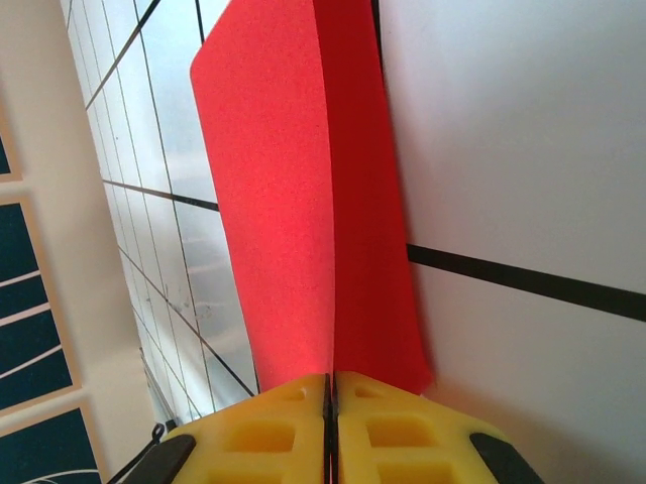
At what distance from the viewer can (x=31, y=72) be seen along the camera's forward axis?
54.8 centimetres

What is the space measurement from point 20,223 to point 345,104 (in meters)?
0.66

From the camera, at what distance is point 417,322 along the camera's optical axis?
0.09m

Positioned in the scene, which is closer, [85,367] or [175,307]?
[175,307]

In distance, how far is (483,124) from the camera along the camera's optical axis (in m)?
0.07

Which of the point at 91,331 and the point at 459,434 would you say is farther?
the point at 91,331

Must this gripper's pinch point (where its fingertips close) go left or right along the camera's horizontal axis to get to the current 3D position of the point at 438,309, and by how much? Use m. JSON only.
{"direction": "right", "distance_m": 0.023}

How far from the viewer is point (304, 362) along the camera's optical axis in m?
0.13

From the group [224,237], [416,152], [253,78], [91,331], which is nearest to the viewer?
[416,152]

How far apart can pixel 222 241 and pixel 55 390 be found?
63.3cm

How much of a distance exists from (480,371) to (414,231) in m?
0.03

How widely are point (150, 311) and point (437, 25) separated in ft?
1.55

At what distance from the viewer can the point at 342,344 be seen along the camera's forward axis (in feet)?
0.29

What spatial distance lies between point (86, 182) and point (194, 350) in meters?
0.43

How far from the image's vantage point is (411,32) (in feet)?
0.24

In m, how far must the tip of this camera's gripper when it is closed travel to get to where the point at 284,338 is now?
0.05

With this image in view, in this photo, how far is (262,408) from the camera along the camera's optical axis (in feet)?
0.24

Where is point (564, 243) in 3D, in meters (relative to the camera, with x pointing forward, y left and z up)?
(0.060, -0.037, 0.000)

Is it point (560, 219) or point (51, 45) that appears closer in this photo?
point (560, 219)

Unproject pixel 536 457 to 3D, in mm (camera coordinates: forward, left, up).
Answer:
(73, -40, -39)

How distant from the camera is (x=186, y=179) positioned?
0.726ft

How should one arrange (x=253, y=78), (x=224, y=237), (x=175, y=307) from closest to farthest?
1. (x=253, y=78)
2. (x=224, y=237)
3. (x=175, y=307)

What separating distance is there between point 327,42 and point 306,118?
20 millimetres

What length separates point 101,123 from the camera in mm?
457

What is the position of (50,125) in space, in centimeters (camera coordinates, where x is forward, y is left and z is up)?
(56.8, 39.1, 17.4)

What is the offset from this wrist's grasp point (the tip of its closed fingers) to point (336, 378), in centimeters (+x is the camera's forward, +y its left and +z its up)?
(-0.9, -0.1, 0.7)

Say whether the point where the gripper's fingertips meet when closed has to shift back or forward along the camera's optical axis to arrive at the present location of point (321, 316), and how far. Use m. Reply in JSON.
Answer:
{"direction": "forward", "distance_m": 0.018}
